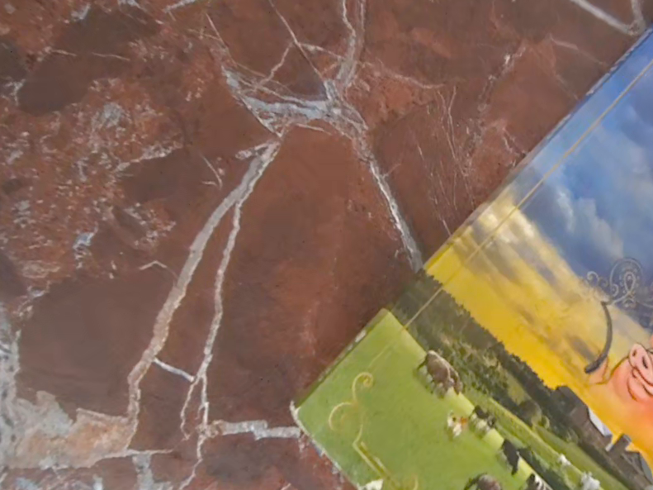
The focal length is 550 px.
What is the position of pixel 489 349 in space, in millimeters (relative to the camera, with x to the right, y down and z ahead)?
(50, 30, 164)

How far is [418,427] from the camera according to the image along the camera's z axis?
0.162 m

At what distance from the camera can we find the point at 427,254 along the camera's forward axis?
18.4cm

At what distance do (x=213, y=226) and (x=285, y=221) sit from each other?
2.2cm

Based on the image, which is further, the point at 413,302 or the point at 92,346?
the point at 92,346

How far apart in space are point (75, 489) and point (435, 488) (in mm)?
102

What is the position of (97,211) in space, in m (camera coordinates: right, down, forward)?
(-0.067, -0.010, 0.196)

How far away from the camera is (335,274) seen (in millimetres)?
186

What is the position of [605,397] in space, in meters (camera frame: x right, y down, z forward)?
(0.085, 0.044, 0.155)

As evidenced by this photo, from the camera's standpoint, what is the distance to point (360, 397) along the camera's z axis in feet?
0.541

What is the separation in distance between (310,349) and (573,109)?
0.115 meters

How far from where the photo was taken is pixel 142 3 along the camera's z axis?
8.12 inches

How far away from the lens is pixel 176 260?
192mm

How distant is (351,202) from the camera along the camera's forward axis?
189 mm

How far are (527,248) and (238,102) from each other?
0.347ft

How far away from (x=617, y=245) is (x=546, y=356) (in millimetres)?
41

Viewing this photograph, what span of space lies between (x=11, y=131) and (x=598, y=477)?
20.5 centimetres

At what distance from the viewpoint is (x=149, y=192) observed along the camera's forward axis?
19.6 cm

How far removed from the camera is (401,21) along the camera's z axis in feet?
0.645

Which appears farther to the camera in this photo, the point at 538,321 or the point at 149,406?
the point at 149,406

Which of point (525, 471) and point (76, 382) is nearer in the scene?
point (525, 471)
